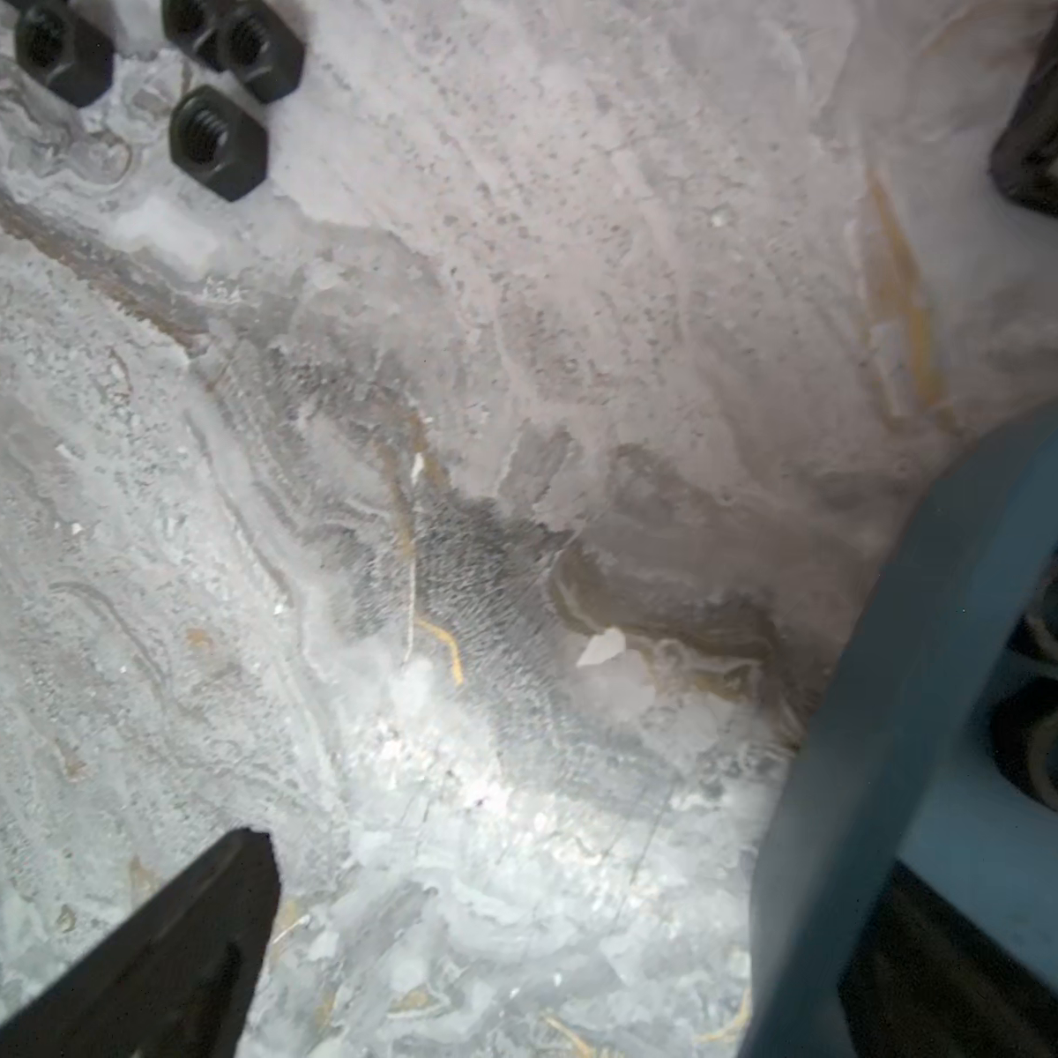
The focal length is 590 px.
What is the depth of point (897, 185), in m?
0.124
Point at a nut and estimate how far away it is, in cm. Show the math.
Location: (215, 130)
Opposite edges: (193, 177), (244, 111)
Apparent size = √((244 - 193)² + (177 - 111)²) = 83 px
Real size ≈ 2.0 cm
Distance from the camera = focal length · real size / apparent size = 590 · 2.0 / 83 = 14.2 cm
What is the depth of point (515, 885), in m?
0.149
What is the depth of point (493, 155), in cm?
14.4
